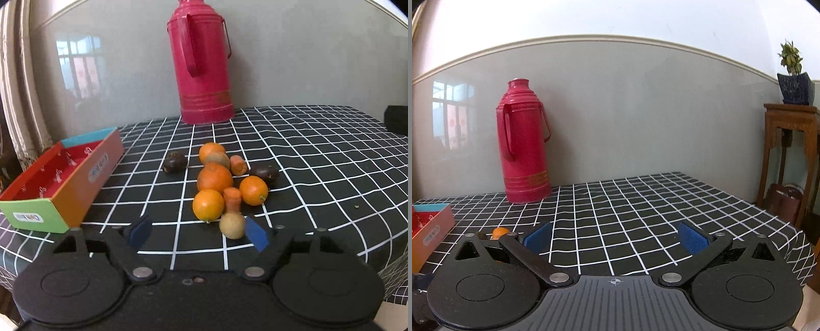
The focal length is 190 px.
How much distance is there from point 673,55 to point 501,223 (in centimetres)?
82.9

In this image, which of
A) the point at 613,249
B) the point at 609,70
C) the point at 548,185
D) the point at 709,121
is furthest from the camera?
the point at 709,121

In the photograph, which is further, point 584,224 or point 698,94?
point 698,94

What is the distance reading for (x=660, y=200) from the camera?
0.478 m

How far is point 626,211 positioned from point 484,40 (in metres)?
0.802

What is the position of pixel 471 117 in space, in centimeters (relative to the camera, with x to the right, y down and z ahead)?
(-51.8, -18.3, 53.0)

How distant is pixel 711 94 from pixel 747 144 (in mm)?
359

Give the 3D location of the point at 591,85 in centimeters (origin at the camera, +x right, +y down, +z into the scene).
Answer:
(-8.3, -27.9, 62.2)

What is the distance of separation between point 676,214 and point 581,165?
0.378 m

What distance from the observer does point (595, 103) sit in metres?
0.635

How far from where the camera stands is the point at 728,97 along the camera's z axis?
0.767 metres

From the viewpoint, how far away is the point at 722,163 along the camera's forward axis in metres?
0.810

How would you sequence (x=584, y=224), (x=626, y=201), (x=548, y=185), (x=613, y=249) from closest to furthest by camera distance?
(x=613, y=249) < (x=584, y=224) < (x=626, y=201) < (x=548, y=185)

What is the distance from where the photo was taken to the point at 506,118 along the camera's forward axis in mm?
433

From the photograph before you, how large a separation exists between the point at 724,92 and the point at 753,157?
1.343 ft

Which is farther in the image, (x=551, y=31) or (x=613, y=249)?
(x=551, y=31)

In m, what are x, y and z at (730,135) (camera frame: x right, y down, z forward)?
(0.548, -0.152, 0.801)

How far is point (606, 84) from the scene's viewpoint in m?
0.634

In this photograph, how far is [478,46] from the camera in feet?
1.595

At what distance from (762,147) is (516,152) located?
1.211 m

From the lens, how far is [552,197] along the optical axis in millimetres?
525

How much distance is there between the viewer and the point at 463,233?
1.017ft

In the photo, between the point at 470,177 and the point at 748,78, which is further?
the point at 748,78
